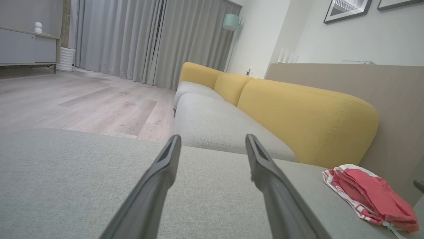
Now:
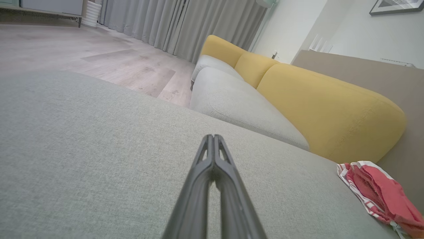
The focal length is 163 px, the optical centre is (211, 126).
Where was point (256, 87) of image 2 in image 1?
[236, 105]
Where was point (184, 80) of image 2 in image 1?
[166, 108]
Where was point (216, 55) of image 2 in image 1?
[194, 80]
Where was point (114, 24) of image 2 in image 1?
[90, 65]
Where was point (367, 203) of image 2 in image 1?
[357, 208]
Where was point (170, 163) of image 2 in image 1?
hidden
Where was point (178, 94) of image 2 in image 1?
[161, 124]
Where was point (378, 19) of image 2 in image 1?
[333, 26]
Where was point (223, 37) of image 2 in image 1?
[198, 62]
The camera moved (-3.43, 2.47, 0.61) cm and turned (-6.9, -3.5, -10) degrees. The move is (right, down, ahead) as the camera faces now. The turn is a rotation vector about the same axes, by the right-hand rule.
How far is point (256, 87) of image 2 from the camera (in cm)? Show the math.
In image 1: (236, 105)
Lens distortion: small
Without the rotation = (236, 105) rotated by (6.9, 3.5, 10) degrees = (252, 90)
Disparity in x = 252 − 256 = -4 px, too small to triangulate
Depth ≈ 174.0 cm
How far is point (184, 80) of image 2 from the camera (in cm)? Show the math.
In image 1: (166, 108)
Lens distortion: small
Without the rotation = (166, 108) rotated by (6.9, 3.5, 10) degrees = (181, 81)
Disparity in x = 181 − 184 = -3 px, too small to triangulate
Depth ≈ 205.1 cm
